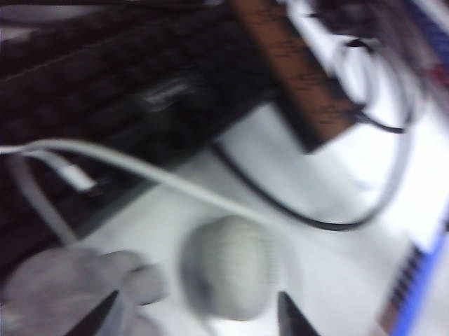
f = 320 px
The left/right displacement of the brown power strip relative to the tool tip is 9.9 cm right.
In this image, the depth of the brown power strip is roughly 33.5 cm.
